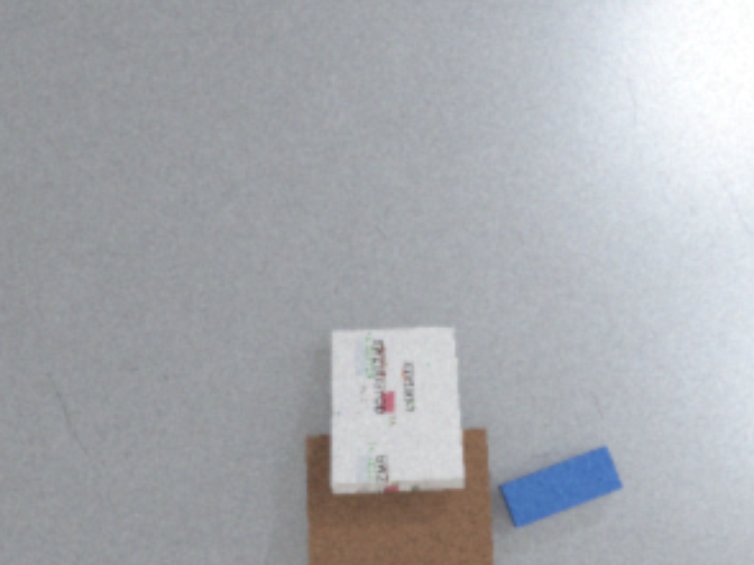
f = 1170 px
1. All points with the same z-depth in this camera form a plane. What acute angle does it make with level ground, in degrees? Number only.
10
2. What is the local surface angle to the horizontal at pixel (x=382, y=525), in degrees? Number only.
0
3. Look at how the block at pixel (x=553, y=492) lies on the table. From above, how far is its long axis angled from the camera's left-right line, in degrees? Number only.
20
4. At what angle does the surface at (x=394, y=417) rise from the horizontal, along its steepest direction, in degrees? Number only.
24
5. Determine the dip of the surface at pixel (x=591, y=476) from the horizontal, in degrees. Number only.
0
